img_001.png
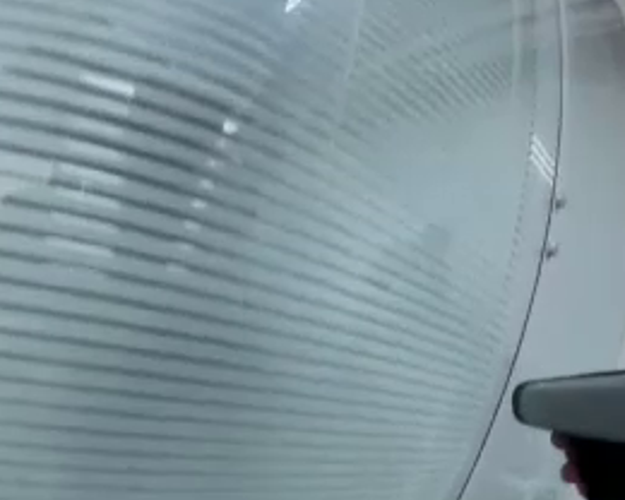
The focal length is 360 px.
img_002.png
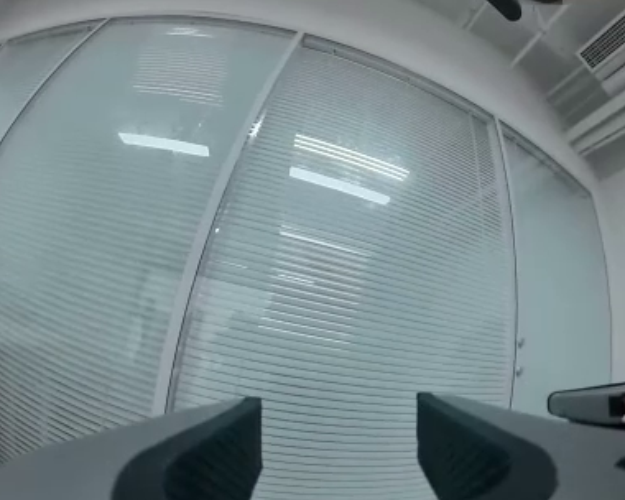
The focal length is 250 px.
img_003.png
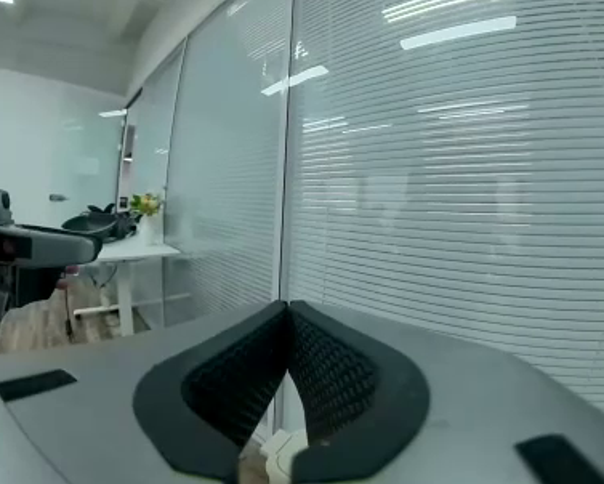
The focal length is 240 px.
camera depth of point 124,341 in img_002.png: 17.0 in
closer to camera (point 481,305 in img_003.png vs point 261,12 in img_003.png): Point 481,305 in img_003.png
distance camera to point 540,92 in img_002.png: 46.4 in
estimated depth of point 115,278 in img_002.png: 18.3 in
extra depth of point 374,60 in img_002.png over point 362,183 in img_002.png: 6.4 in
